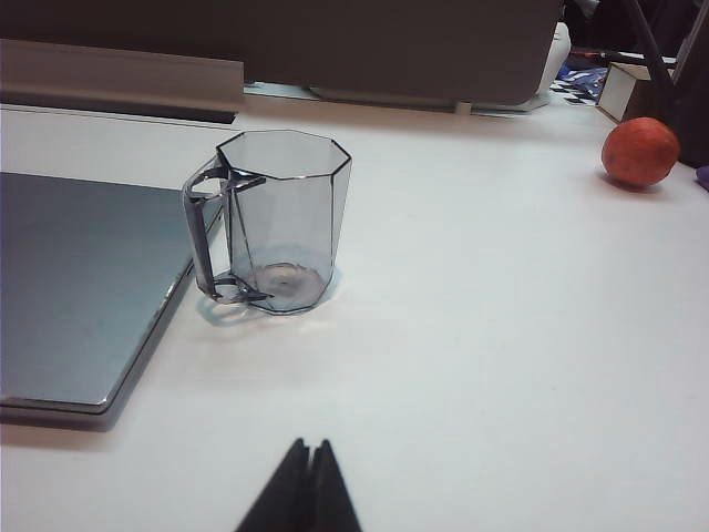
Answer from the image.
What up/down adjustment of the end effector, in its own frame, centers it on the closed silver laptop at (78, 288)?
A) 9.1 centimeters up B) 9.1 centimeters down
B
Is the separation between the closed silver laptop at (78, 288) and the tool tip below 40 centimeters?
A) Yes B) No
A
